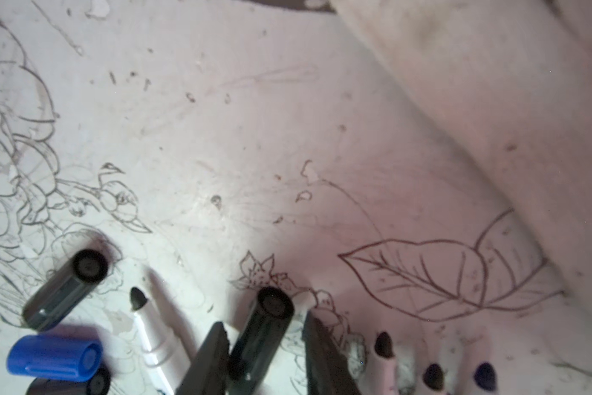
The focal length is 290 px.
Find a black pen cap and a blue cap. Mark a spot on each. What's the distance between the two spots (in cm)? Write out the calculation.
Black pen cap: pixel (272, 309), depth ~ 9.1 cm
Blue cap: pixel (51, 357), depth ~ 11.3 cm
Gap in the image plane ~ 9.1 cm
Depth gap = 11.3 - 9.1 = 2.2 cm
Distance = sqrt(gap in the image plane**2 + depth gap**2) = sqrt(9.1**2 + 2.2**2) = 9.4 cm
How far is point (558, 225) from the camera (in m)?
0.068
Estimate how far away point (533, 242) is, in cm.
7.3
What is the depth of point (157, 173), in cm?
9.0
